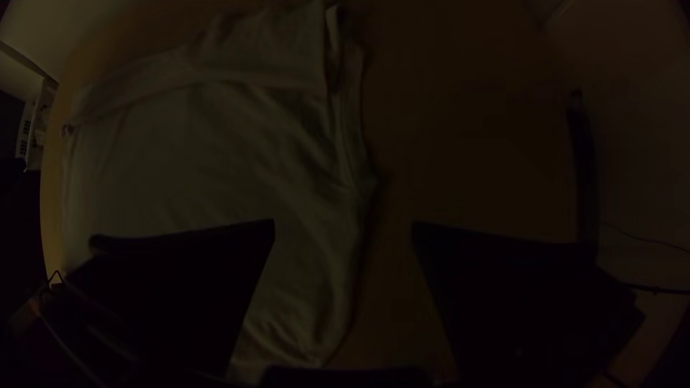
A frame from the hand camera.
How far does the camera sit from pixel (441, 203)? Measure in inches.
9.3 inches
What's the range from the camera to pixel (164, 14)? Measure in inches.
12.0 inches
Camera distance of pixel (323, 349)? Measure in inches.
8.4 inches
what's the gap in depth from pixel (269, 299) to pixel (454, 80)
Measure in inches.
1.4 inches
